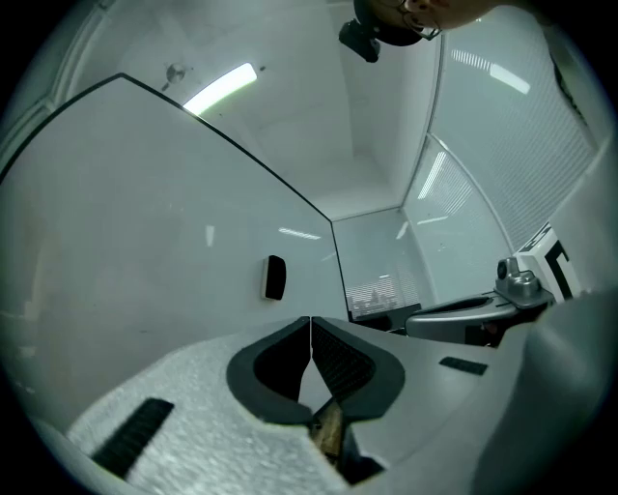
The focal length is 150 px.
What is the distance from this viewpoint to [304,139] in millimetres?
2075

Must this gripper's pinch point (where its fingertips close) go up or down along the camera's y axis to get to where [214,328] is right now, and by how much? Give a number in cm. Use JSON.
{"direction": "down", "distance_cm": 9.5}

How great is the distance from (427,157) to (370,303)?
177.6 centimetres

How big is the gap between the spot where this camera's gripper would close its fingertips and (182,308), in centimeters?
23.7

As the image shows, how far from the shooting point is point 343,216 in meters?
2.181

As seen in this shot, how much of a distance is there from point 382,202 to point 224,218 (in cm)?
224.8

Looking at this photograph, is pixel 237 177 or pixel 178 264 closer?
pixel 178 264

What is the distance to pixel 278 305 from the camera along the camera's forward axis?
1.205 ft

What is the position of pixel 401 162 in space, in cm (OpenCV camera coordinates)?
(119.3, -110.1, 156.5)

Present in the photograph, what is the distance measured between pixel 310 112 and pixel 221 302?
2530mm

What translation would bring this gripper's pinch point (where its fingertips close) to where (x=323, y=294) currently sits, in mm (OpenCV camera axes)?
(51, 143, 478)

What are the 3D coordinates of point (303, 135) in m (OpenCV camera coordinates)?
(-0.098, -1.792, 2.010)

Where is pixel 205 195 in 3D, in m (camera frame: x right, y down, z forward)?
(-0.237, -0.117, 0.280)

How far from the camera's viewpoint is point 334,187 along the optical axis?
2.368m

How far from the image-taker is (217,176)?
12.59 inches

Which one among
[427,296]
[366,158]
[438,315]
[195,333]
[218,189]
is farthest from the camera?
[366,158]

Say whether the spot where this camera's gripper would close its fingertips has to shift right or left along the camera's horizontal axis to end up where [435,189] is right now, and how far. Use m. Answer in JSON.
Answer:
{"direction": "right", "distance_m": 1.204}

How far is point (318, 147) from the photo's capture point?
2223 mm

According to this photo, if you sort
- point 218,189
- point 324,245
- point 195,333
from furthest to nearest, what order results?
point 324,245
point 218,189
point 195,333

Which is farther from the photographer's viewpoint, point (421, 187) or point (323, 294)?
point (421, 187)

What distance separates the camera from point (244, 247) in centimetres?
33.8

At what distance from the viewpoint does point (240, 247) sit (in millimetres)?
330

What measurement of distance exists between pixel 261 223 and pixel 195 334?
1.033ft

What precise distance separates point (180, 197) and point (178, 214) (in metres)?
0.039

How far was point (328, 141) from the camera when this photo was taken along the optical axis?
2136 mm

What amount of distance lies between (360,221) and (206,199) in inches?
81.48

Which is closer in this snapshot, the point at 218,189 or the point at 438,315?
the point at 438,315
